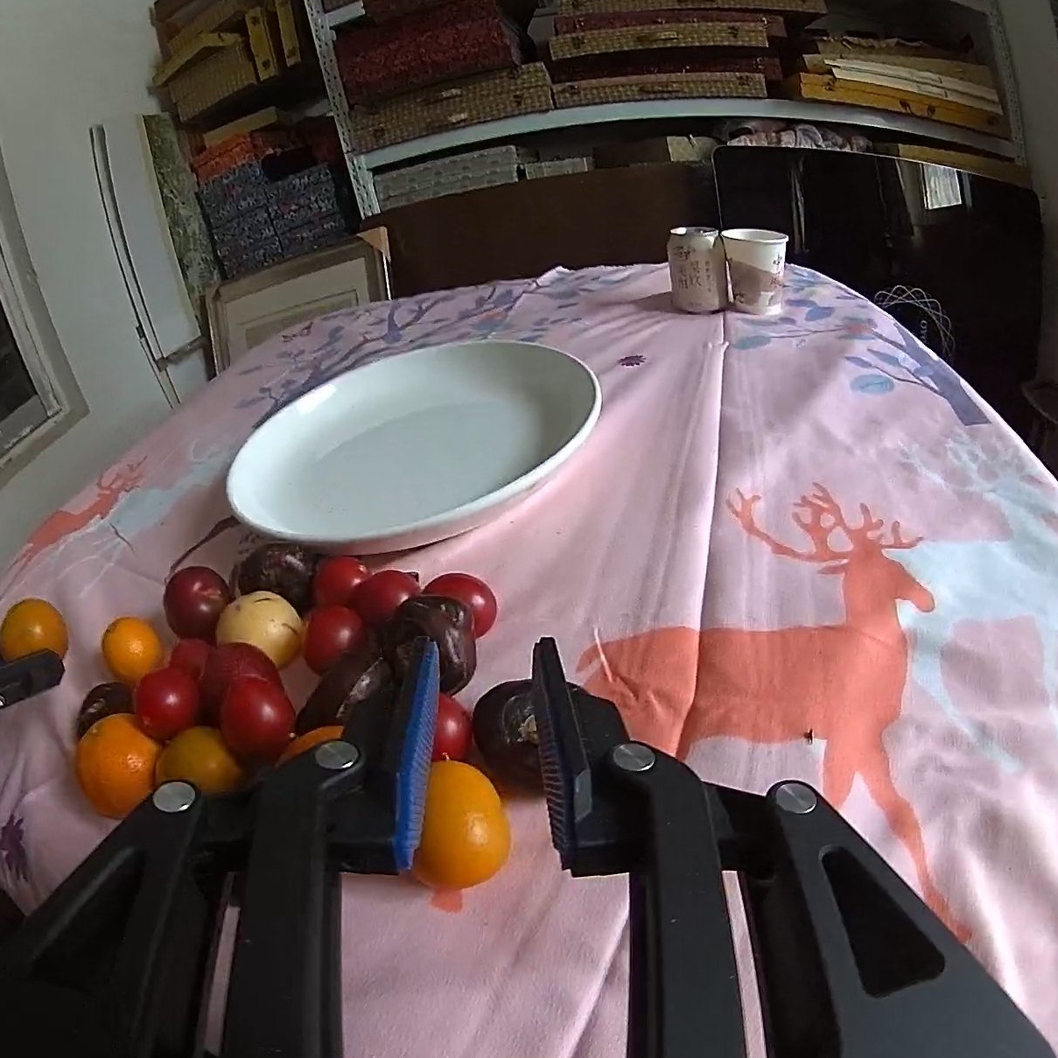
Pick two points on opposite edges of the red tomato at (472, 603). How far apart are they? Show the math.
Actual size ≈ 3.0 cm
Opposite edges: (440, 576), (494, 622)
Apparent size = √((494 − 440)² + (622 − 576)²) = 71 px
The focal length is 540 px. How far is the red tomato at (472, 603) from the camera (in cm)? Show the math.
Distance = focal length × actual size ÷ apparent size = 540 × 3.0 ÷ 71 = 22.8 cm
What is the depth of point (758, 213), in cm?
96.6
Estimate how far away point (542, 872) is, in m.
0.137
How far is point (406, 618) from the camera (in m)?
0.205
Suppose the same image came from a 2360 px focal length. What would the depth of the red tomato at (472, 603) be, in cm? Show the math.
Distance = focal length × actual size ÷ apparent size = 2360 × 3.0 ÷ 71 = 99.7 cm
